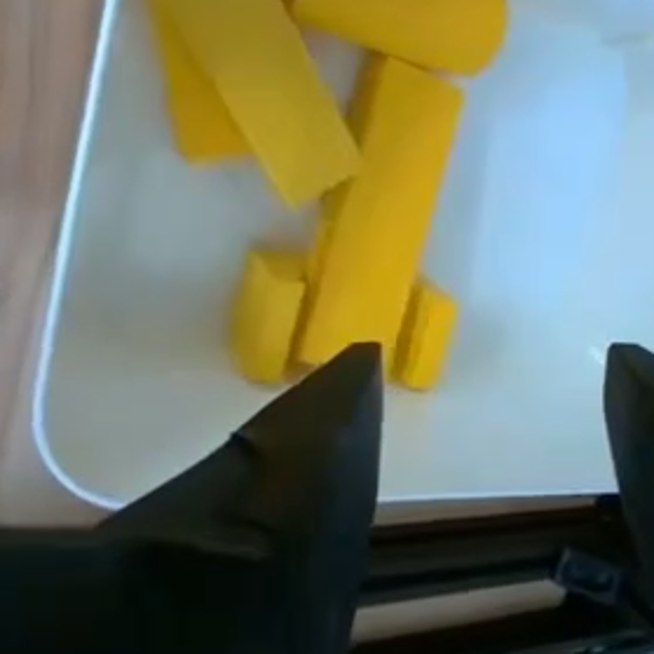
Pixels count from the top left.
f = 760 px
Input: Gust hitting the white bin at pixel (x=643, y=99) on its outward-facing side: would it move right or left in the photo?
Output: left
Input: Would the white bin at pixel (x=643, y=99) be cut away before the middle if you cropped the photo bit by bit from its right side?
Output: yes
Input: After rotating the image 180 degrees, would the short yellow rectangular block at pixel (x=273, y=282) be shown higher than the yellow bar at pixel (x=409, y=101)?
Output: yes
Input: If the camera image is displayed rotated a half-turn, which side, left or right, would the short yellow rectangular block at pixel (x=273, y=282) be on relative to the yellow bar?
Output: right
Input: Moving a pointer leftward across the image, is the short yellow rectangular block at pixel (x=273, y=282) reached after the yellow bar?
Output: yes
